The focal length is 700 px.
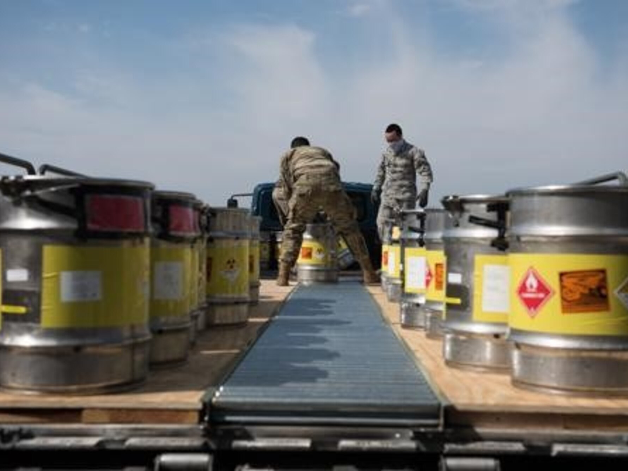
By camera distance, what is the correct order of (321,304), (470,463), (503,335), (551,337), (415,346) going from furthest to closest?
(321,304) → (415,346) → (503,335) → (551,337) → (470,463)

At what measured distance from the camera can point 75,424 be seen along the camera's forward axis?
8.12 feet

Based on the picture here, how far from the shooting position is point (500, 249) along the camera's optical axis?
336cm

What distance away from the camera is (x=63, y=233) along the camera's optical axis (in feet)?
8.95

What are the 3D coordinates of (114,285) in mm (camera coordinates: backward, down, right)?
(-2823, 204, -808)

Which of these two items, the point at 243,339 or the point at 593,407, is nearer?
the point at 593,407

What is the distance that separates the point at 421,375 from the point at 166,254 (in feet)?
4.48

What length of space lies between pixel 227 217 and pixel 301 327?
915 millimetres

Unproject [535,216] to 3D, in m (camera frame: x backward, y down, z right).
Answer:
(-2.92, -0.08, 0.93)

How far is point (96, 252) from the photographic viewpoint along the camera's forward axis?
9.11ft

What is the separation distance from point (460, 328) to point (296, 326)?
1.59 meters

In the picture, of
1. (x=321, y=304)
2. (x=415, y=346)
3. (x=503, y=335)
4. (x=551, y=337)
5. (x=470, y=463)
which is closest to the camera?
(x=470, y=463)

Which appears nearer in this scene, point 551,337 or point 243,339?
point 551,337

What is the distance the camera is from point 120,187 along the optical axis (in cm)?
284

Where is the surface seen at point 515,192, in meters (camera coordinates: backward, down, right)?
(-3.04, -0.19, 0.88)

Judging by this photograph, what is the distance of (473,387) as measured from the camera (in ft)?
9.52

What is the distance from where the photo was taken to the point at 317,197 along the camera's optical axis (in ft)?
29.4

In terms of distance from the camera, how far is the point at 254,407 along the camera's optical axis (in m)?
2.50

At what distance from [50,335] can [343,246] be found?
9.31 meters

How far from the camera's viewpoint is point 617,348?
9.11ft

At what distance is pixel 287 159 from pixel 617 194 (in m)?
6.78

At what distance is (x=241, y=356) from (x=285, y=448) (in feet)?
4.08

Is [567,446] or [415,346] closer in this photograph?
[567,446]
